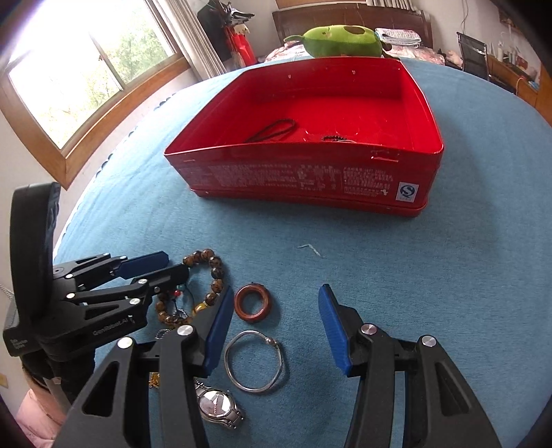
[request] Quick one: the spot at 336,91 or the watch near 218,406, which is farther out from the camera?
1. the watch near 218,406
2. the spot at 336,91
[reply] 2
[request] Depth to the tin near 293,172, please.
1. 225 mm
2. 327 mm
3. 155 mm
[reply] 3
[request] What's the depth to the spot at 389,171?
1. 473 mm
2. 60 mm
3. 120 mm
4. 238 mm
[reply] 3
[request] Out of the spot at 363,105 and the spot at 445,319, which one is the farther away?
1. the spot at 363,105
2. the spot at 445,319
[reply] 1
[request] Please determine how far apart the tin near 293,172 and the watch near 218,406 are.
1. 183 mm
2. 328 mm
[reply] 1
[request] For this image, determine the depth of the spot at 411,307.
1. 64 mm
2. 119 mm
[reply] 2
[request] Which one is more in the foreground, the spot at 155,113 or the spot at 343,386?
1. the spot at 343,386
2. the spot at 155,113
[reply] 1
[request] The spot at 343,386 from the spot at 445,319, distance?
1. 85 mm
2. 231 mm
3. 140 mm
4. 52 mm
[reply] 1
